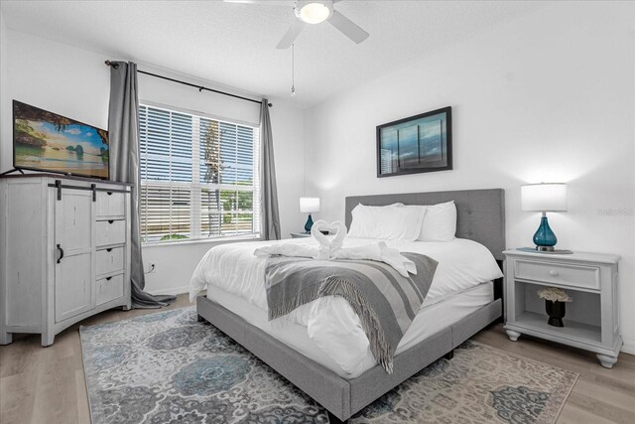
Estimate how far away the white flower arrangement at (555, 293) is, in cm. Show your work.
Endpoints: (538, 295), (571, 297)
Actual span ≈ 25.1 cm
Span in the image = √((571 − 538)² + (297 − 295)²) = 33 px
Focal length ≈ 310 px
Distance from the camera = focal length × actual span / span in the image = 310 × 25.1 / 33 = 235.8 cm
